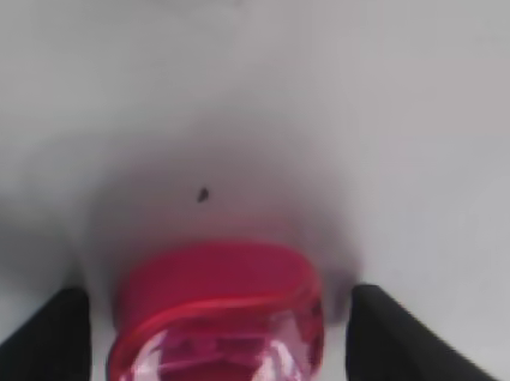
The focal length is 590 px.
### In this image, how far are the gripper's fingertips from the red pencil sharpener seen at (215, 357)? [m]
I estimate 0.016 metres.

